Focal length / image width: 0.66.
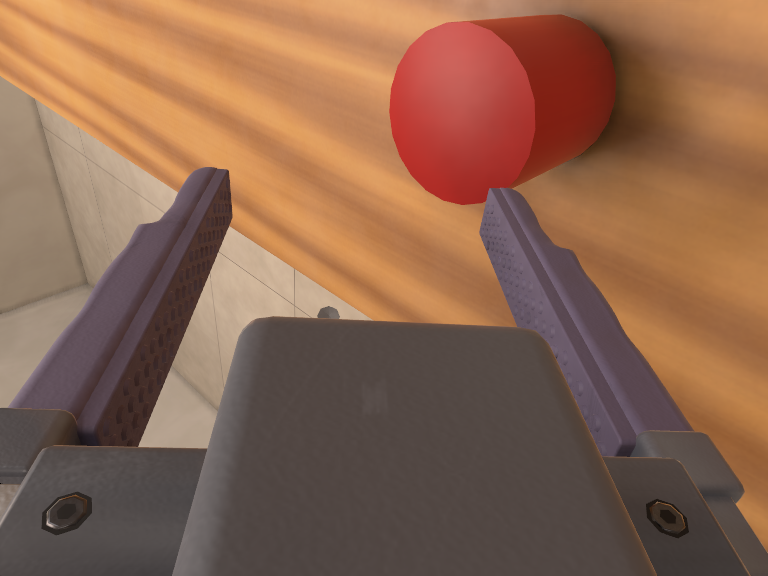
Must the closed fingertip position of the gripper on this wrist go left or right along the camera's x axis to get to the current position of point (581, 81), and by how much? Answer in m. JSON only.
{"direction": "right", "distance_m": 0.087}

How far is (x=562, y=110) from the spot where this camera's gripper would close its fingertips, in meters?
0.09

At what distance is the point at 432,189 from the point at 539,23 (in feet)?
0.26

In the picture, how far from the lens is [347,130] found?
0.36 m

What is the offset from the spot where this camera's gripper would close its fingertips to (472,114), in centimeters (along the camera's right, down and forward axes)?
(4.1, -3.8, 2.8)

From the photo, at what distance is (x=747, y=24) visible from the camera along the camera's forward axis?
0.644ft

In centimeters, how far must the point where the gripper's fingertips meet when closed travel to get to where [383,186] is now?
19.7

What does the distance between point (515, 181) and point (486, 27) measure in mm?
56

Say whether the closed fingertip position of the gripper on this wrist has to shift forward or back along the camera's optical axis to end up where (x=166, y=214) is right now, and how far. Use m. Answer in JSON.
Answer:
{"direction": "back", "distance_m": 0.036}

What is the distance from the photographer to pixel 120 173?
2.63 metres

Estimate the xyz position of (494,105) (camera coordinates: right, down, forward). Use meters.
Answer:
(0.040, -0.066, 0.188)

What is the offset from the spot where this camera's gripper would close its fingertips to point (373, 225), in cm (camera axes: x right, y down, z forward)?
(0.0, -1.9, 21.5)

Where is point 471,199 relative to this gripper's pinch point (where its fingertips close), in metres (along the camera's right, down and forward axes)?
(0.044, -0.009, 0.048)

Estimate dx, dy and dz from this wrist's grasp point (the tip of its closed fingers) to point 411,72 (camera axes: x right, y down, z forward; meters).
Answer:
(0.019, -0.059, 0.042)

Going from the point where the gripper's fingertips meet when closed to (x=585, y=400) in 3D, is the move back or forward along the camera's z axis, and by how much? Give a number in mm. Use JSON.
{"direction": "back", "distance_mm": 70}

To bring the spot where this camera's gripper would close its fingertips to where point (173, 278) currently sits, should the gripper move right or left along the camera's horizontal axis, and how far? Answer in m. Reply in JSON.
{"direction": "left", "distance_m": 0.037}

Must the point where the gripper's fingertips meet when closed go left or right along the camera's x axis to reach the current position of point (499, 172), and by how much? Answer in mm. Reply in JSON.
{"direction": "right", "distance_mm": 52}

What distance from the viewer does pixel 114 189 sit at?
9.094 ft

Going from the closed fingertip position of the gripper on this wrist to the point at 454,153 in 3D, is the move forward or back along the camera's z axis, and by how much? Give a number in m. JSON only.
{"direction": "forward", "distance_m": 0.040}

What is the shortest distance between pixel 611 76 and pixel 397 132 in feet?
0.32
